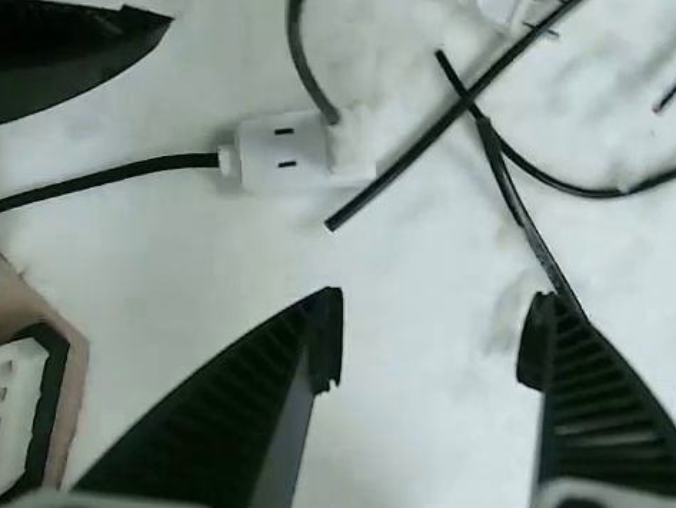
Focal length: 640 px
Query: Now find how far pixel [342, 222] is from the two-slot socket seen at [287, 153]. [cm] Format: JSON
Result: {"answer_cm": 3.2}
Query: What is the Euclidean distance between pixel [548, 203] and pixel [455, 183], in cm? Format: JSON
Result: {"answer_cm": 3.6}
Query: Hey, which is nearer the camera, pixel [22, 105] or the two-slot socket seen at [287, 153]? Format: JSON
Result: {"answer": "pixel [22, 105]"}
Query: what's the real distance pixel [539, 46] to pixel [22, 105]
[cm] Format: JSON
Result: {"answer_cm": 17.3}
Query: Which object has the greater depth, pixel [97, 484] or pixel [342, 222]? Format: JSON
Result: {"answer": "pixel [342, 222]"}
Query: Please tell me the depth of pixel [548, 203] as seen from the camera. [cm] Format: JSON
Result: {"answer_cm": 23.6}
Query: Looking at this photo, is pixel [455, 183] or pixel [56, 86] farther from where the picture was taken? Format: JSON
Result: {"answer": "pixel [455, 183]"}
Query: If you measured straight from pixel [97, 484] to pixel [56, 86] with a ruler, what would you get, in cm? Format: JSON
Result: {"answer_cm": 10.2}
